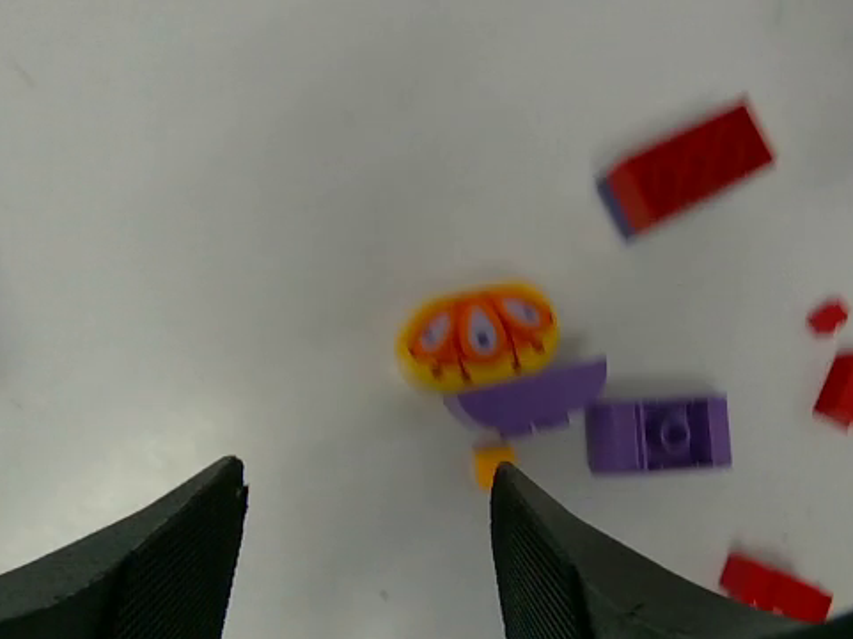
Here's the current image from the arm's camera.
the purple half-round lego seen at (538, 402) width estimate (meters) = 0.021
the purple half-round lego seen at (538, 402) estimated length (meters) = 0.056
